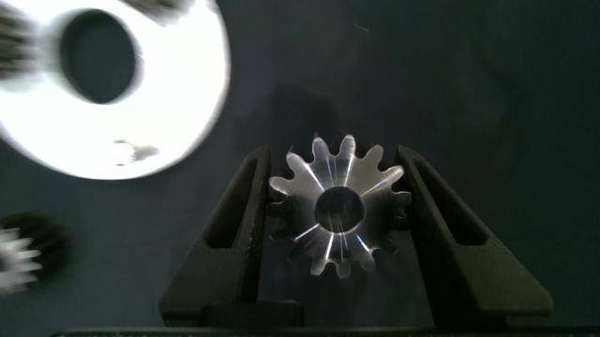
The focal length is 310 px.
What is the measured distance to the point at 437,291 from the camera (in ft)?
0.272

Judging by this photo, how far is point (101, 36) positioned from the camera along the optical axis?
0.170 metres

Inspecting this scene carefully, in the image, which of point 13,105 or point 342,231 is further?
point 13,105

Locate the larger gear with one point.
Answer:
(339, 208)

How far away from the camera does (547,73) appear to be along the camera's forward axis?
7.35 inches

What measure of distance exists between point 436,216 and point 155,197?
0.169 m

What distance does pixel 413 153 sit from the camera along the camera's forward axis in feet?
0.360

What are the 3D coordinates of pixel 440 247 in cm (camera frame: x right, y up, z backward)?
(3.6, -2.1, -8.1)

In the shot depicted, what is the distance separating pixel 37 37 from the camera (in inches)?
6.41

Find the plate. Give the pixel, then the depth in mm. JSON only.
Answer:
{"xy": [178, 103], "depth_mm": 175}

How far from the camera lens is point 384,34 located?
17.9cm

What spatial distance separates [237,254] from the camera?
0.074 metres

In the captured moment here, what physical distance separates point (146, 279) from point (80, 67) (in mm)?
136

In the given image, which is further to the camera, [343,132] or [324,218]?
[343,132]

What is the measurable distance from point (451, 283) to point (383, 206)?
3.1cm

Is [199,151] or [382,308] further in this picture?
[382,308]

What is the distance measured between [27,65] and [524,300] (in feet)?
0.772

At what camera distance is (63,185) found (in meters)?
0.188

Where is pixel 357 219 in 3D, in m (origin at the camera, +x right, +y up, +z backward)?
(0.017, -0.016, -0.099)
